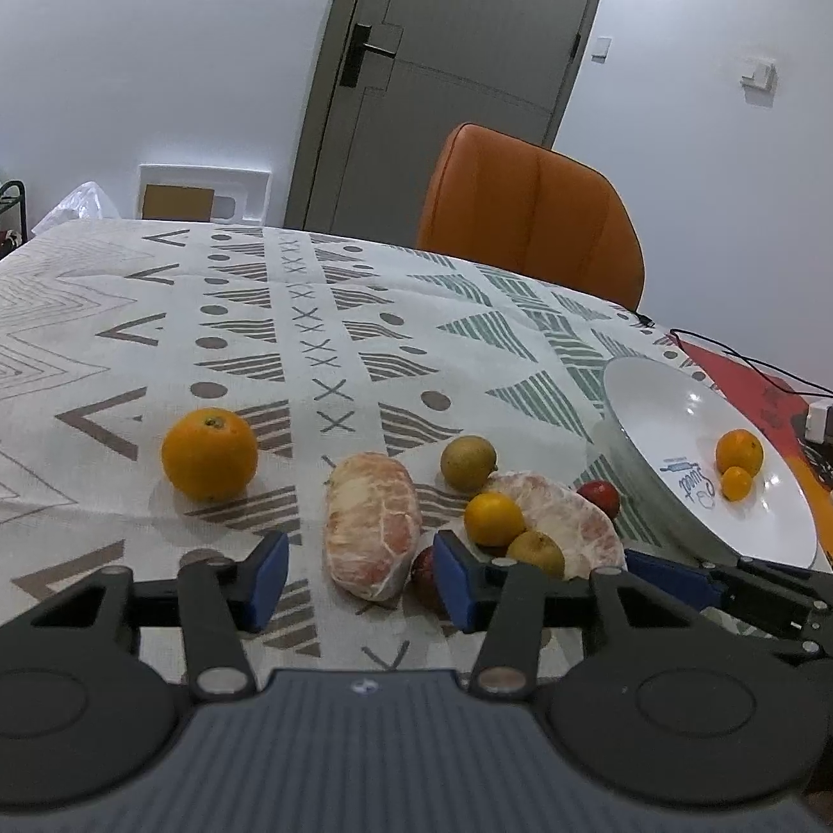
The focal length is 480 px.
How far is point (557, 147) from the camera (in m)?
1.420
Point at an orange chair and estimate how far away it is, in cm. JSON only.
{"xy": [534, 212], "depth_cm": 73.1}
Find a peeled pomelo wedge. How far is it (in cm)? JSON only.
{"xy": [371, 523], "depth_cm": 17.9}
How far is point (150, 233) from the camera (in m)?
0.385
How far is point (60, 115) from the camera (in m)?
1.102
